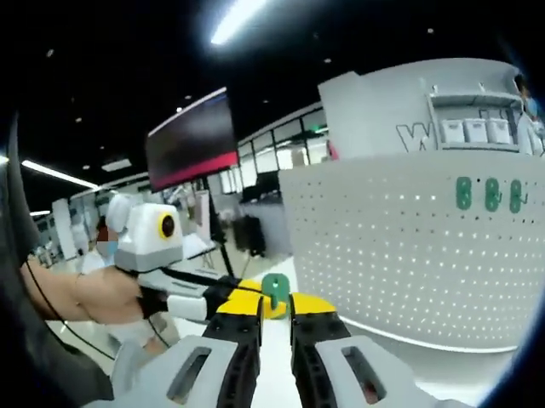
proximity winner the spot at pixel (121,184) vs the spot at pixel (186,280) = spot at pixel (186,280)
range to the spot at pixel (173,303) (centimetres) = 11.3
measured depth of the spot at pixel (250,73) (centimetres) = 209.3
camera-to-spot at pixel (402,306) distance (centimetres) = 24.1
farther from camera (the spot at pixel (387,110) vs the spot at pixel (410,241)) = spot at pixel (387,110)
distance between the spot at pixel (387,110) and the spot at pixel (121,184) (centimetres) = 673.4
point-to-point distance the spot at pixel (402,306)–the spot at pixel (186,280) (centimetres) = 35.6
